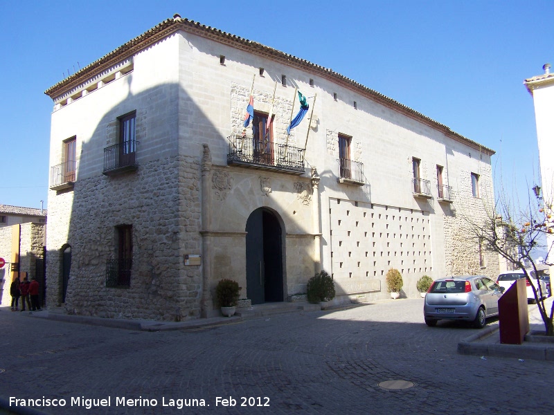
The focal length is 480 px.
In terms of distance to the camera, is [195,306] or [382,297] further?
[382,297]

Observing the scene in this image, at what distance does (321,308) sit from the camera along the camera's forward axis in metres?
17.5

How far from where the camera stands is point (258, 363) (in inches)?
330

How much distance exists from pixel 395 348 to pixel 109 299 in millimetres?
10778

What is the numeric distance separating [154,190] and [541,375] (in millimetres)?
11868

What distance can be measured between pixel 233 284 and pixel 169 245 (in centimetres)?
227

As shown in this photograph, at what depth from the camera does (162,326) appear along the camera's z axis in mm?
13109

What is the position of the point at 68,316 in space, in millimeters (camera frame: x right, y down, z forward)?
(-7425, 3879, 17109)

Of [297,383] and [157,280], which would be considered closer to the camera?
[297,383]

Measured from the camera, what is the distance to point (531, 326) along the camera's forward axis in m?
11.2

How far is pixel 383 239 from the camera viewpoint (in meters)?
22.4

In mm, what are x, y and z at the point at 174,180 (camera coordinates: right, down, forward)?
(-3139, -835, 14688)

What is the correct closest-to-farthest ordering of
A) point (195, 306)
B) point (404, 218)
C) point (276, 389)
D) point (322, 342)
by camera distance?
point (276, 389), point (322, 342), point (195, 306), point (404, 218)

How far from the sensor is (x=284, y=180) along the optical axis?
17.6 metres

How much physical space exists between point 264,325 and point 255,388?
682cm

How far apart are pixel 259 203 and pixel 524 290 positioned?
8.91 meters

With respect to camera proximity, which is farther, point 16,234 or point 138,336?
point 16,234

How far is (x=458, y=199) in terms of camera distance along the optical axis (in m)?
29.4

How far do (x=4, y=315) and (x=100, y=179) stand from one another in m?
7.36

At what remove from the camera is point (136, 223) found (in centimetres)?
1591

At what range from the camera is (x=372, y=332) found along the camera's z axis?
38.5ft

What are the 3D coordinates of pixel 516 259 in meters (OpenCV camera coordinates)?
(5.84, 1.26, 11.71)

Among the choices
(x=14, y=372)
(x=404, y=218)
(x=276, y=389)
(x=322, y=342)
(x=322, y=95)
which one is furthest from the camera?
(x=404, y=218)
